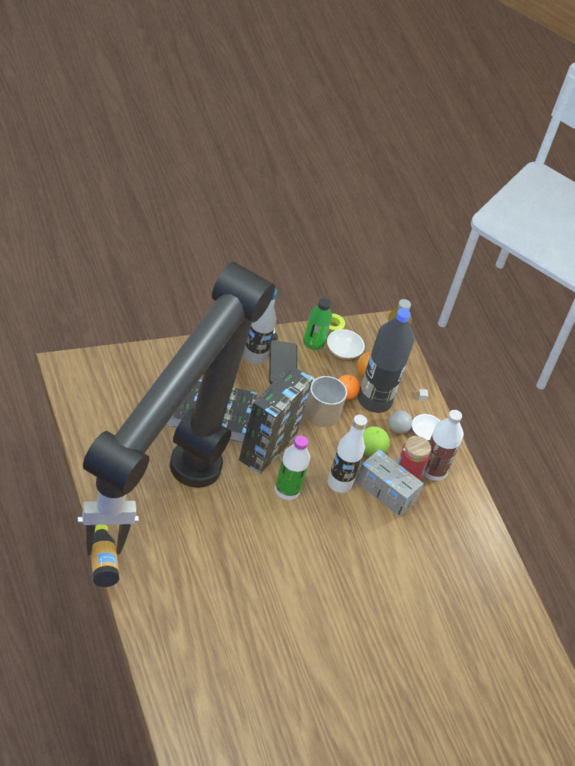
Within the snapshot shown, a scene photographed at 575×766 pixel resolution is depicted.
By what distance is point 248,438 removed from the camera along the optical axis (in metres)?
3.77

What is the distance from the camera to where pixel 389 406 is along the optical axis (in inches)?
158.16

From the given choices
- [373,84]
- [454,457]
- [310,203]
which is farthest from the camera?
[373,84]

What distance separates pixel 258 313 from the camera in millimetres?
3417

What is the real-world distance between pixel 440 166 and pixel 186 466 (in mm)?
2454

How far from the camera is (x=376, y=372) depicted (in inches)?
154.14

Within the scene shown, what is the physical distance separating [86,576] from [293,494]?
0.94 metres

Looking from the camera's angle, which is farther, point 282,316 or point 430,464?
point 282,316

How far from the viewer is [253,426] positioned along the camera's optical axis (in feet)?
12.24

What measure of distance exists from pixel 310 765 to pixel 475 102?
3.41 meters

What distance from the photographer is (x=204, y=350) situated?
3346mm

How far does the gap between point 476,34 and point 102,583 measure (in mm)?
3652

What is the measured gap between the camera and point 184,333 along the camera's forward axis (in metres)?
5.12

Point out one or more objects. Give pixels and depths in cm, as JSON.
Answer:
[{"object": "box", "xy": [389, 482], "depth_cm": 378.2}]

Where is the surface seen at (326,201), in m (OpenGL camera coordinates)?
(0.132, 0.623, -5.643)

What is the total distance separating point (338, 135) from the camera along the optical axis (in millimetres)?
5886

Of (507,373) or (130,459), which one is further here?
(507,373)

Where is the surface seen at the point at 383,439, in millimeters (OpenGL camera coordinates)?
(227, -133, -3875)
